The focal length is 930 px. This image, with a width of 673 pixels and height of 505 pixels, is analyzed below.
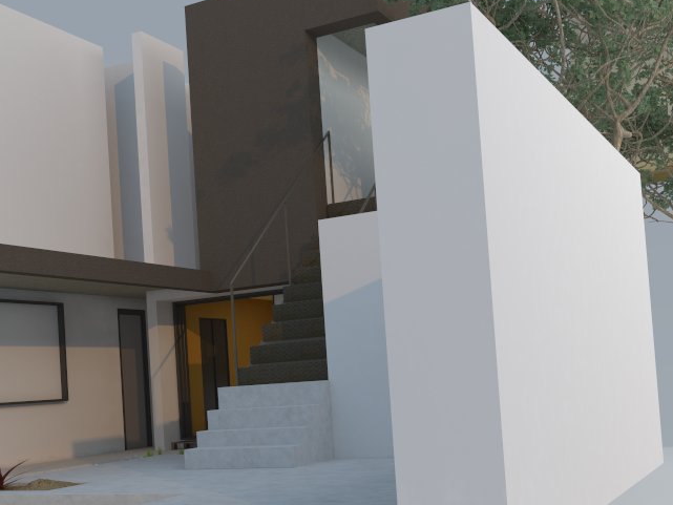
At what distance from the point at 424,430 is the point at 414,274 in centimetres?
67

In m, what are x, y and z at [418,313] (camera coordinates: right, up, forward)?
(0.35, -0.26, 3.93)

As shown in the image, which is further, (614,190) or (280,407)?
(280,407)

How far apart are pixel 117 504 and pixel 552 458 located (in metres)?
3.57

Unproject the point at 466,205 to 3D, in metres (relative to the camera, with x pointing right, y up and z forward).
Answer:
(0.54, 0.19, 3.88)

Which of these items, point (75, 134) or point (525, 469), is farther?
point (75, 134)

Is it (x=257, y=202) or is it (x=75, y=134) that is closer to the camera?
(x=257, y=202)

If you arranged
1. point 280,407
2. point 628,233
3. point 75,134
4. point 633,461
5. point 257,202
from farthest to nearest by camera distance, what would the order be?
point 75,134 > point 257,202 > point 280,407 > point 628,233 > point 633,461

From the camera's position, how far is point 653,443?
7.00 meters

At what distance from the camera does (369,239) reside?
8556mm

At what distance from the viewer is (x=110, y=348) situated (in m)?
12.9

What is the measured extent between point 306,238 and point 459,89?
24.4ft

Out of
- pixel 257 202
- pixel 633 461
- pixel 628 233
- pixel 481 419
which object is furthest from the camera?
pixel 257 202

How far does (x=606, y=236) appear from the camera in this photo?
20.1 ft

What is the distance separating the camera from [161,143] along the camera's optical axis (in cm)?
1327

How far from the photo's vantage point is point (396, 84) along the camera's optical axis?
161 inches

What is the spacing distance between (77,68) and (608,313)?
9446 mm

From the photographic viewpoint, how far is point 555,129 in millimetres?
5126

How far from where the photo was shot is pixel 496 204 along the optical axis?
3.98 metres

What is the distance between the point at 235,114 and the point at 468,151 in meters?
8.37

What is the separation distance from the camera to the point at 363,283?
854 centimetres

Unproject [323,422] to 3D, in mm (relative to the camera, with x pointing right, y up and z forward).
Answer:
(-115, -1557, 8395)

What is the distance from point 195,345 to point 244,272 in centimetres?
217
